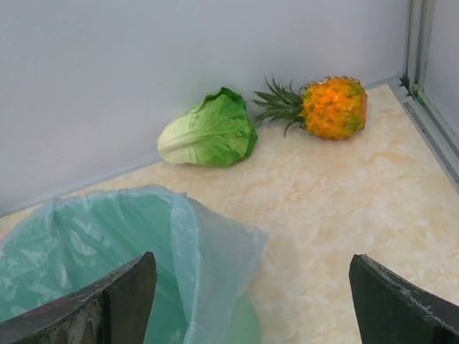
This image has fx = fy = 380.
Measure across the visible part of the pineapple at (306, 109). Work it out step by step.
Real size ≈ 18.4 cm
Endpoints: (263, 109), (366, 109)
Size in the image = 366 − 263 = 103 px
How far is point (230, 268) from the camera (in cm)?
34.4
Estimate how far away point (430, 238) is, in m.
0.536
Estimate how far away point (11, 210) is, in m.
0.796
